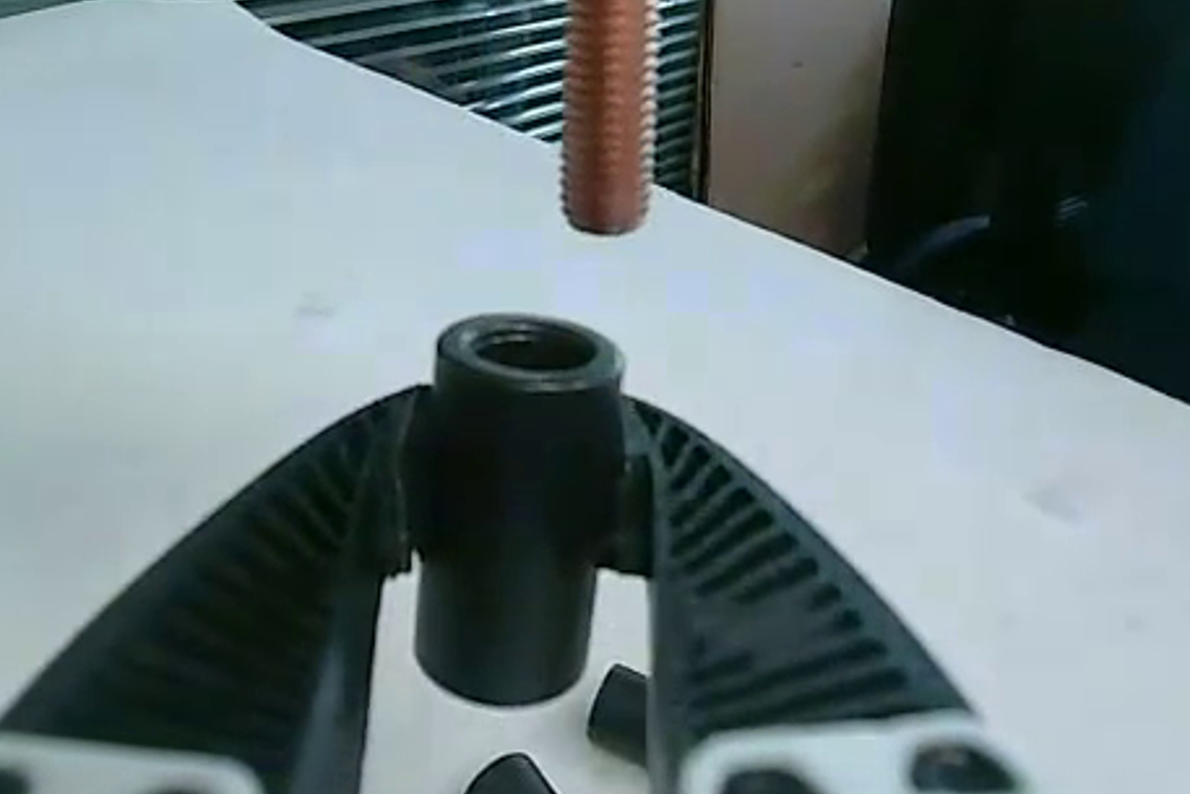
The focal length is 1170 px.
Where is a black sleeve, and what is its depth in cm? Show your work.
Position in the image: (519, 503)
Edge pixels: (506, 706), (519, 316)
Apparent span = sqrt((519 - 506)^2 + (706 - 316)^2) = 390 px
Actual span ≈ 4.2 cm
Depth = focal length * actual span / apparent span = 1170 * 4.2 / 390 = 12.6 cm
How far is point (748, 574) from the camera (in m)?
0.098
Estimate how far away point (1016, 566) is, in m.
0.363
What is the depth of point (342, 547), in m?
0.101
